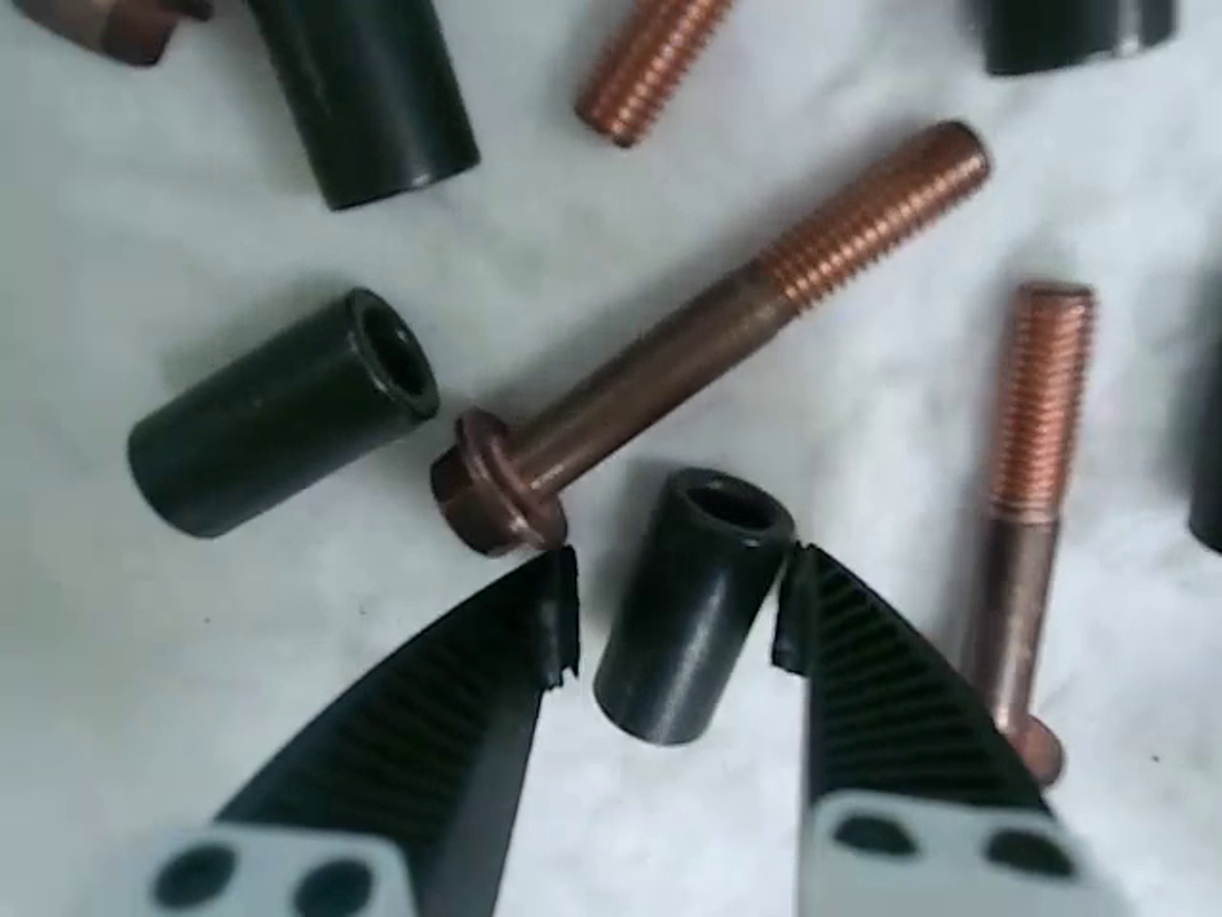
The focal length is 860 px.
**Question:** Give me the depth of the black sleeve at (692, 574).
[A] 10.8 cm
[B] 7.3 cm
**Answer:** A

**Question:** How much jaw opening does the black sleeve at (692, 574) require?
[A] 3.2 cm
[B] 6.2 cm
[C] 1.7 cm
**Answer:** C

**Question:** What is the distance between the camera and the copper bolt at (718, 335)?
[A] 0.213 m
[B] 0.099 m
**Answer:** B

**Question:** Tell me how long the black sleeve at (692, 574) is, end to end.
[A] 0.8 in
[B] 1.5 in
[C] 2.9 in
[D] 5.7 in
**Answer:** B

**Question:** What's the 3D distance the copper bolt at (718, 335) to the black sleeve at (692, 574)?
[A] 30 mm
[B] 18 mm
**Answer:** A

